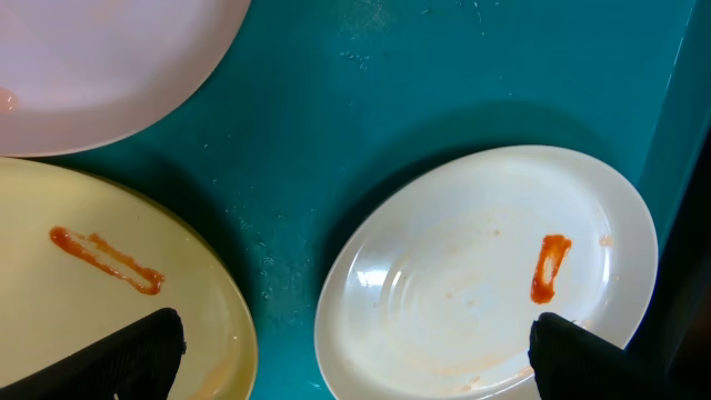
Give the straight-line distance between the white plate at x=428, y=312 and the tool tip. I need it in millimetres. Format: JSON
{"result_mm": 119}

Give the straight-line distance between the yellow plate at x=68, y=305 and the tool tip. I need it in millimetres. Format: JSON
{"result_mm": 157}

